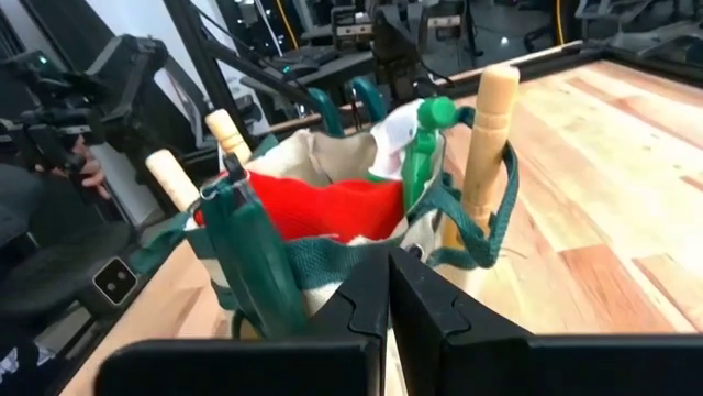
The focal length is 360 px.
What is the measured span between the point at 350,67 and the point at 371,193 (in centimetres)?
102.8

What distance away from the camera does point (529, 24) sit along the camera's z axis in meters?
4.101

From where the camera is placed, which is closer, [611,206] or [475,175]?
[475,175]

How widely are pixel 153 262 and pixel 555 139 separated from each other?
0.466m

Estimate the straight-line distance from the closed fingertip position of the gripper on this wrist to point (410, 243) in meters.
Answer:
0.058

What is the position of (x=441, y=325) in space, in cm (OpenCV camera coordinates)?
(1.4, 2.2, 6.1)

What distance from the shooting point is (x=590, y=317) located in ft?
0.777

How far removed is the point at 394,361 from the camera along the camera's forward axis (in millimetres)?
251

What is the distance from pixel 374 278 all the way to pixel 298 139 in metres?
0.217

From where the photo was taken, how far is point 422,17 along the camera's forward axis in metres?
0.468

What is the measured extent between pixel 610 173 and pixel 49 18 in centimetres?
320.1

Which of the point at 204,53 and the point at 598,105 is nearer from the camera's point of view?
the point at 598,105

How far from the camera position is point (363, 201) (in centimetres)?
18.4

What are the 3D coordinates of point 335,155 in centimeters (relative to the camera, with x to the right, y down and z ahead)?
(-1.8, -3.3, 27.3)

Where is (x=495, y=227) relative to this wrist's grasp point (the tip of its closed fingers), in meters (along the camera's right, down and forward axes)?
(0.039, -0.008, 0.019)

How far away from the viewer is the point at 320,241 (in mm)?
138

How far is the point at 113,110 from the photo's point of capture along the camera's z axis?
30.45 inches

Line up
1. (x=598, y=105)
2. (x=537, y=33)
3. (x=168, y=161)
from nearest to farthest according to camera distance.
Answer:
(x=168, y=161), (x=598, y=105), (x=537, y=33)

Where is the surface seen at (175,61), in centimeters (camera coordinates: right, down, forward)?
(-148.1, -110.7, 282.9)

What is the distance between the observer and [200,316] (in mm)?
357

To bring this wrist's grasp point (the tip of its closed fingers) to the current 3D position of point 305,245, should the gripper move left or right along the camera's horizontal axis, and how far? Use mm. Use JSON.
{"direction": "left", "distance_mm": 31}

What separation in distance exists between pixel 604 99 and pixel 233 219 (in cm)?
58.3

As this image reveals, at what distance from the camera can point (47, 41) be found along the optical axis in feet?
7.365

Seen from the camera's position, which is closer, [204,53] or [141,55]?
[204,53]

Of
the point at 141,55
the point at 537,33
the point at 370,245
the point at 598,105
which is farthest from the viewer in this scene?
the point at 537,33

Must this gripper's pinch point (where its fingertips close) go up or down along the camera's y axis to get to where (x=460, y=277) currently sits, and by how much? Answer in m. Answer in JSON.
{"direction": "down", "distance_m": 0.023}

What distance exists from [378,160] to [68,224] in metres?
1.948
